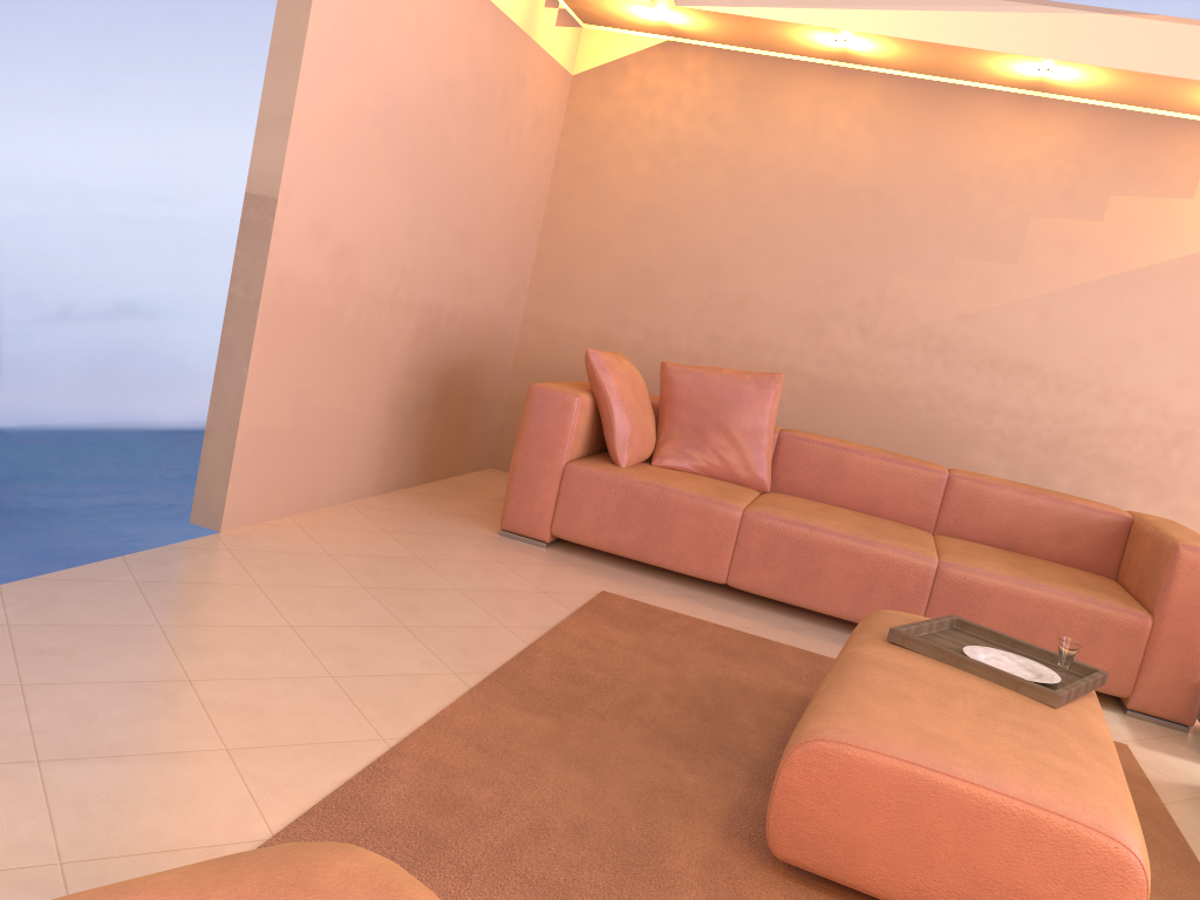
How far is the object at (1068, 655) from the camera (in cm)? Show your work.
Edge pixels: (1066, 636), (1066, 670)
True size ≈ 9.1 cm
Size in the image = 670 − 636 = 34 px
Focal length ≈ 1040 px
Distance = focal length × true size / size in the image = 1040 × 9.1 / 34 = 278.4 cm
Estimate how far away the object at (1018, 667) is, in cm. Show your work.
Edge pixels: (965, 645), (1060, 681)
True size ≈ 25.8 cm
Size in the image = √((1060 − 965)² + (681 − 645)²) = 102 px
Distance = focal length × true size / size in the image = 1040 × 25.8 / 102 = 263.1 cm
